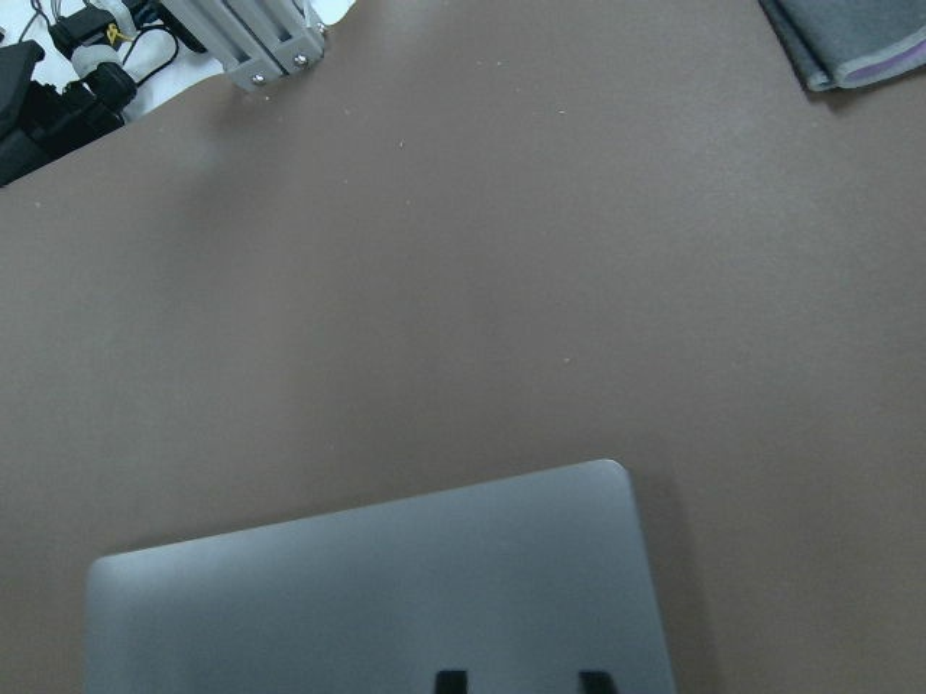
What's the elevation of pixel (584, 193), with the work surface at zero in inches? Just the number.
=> 0.0
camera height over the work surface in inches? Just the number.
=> 12.4
